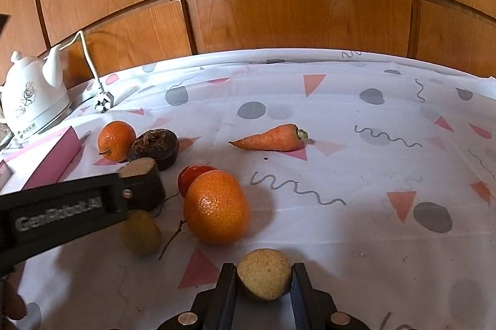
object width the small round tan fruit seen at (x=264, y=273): 2.3 centimetres
